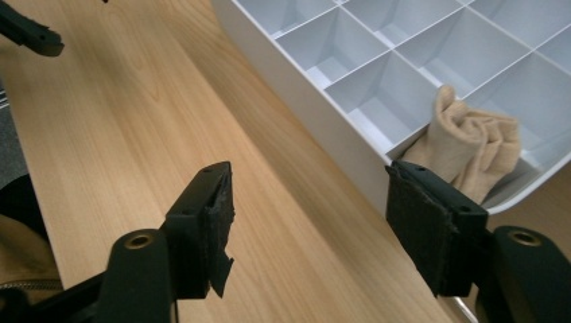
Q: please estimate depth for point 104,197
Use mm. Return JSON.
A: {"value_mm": 240}
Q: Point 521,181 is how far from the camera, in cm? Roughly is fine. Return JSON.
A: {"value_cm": 17}
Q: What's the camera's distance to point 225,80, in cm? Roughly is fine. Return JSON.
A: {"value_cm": 29}
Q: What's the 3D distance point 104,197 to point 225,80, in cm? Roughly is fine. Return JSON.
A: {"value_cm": 15}
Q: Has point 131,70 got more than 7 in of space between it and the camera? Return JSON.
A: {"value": true}
